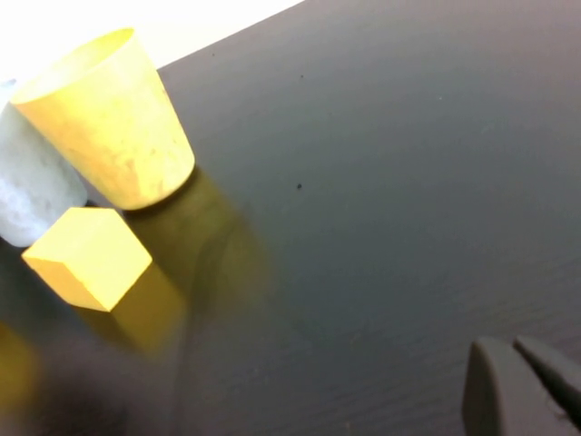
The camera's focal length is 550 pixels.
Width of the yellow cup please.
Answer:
5.7 cm
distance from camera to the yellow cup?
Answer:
24.1 cm
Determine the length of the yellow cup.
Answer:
9.5 cm
